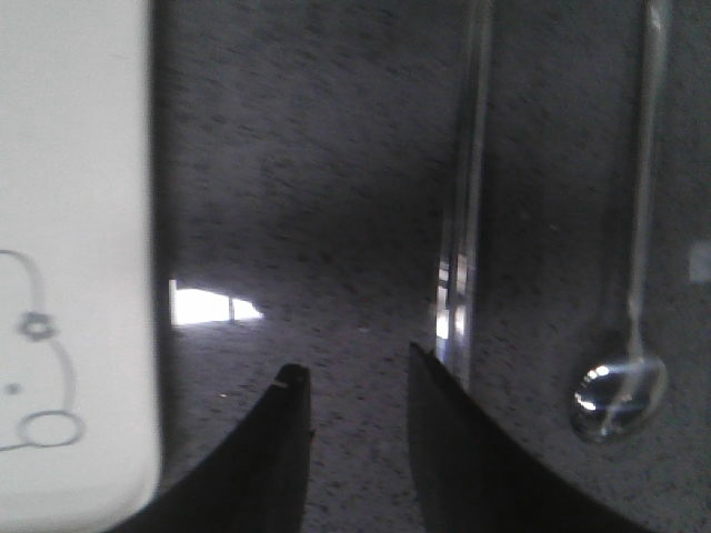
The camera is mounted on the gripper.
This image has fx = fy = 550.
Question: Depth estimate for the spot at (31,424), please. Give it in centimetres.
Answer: Roughly 19 cm from the viewpoint.

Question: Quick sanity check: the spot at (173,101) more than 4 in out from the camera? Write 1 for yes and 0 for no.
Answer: 1

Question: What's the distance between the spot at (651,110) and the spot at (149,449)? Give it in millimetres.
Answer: ~219 mm

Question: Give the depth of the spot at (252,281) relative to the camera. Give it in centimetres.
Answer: Its depth is about 20 cm.

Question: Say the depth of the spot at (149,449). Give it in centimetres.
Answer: About 19 cm.

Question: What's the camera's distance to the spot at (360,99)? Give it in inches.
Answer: Approximately 8 in.

